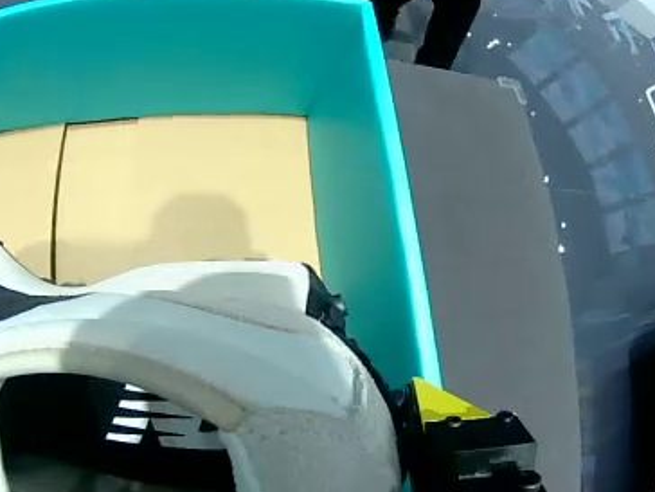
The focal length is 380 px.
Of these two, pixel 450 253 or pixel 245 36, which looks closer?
pixel 245 36

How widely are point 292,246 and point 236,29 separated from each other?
0.524 feet

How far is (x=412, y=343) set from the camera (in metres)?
0.16

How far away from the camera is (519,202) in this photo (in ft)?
1.23

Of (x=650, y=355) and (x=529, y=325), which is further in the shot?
(x=650, y=355)

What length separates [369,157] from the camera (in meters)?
0.19

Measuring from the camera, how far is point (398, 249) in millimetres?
169

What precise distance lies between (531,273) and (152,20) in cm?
39.9

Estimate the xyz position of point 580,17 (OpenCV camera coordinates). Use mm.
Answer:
(1783, -1711, 1970)

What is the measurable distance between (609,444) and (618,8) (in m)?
3.72

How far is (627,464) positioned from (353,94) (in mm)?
2092

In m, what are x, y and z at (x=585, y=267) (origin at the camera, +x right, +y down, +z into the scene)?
(1.091, 0.095, 1.356)

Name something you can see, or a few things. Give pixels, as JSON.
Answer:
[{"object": "shoe", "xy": [139, 406]}]

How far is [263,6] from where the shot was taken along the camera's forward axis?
18.3 centimetres

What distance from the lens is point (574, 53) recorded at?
5.812 feet

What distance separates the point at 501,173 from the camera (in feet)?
1.24

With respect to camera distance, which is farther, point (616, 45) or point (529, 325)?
point (616, 45)

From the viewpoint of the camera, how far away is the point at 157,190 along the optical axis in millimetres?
268
